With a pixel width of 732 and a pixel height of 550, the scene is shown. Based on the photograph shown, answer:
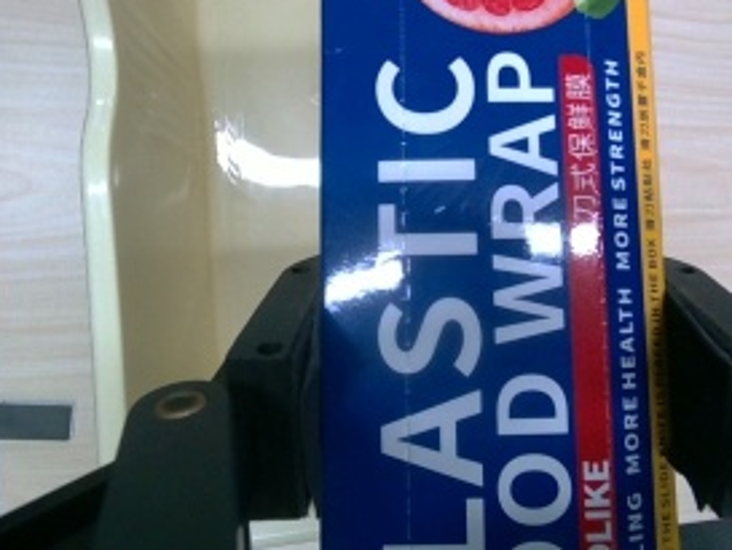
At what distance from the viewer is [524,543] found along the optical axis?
0.080m

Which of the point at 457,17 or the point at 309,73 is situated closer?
the point at 457,17

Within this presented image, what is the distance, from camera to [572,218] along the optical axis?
8.3 centimetres

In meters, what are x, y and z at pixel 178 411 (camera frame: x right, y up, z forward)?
(-0.021, -0.016, 0.069)

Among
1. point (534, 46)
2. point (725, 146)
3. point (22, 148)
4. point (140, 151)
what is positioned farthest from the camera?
point (725, 146)

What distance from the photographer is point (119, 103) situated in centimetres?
22.8

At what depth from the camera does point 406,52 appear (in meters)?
0.086

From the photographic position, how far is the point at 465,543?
0.080 metres

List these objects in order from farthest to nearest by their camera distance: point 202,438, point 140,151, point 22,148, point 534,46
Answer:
point 22,148
point 140,151
point 534,46
point 202,438

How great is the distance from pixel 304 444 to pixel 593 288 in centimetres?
4.6

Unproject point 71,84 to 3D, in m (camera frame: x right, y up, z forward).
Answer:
(-0.173, 0.113, 0.360)

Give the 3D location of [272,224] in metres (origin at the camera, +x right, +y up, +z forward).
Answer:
(-0.057, 0.032, 0.371)

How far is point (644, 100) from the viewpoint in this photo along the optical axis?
0.084m

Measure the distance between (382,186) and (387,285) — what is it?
0.048ft

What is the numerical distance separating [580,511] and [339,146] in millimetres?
62

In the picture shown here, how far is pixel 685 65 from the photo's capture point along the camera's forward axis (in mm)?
390

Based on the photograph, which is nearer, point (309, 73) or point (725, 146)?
point (309, 73)

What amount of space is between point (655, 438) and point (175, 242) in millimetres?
255

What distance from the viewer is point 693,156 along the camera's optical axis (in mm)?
395

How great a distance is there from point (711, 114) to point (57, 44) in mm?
433

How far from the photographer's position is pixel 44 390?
36.5 centimetres

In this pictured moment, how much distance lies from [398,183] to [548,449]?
4.4 centimetres

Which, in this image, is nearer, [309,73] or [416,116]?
[416,116]
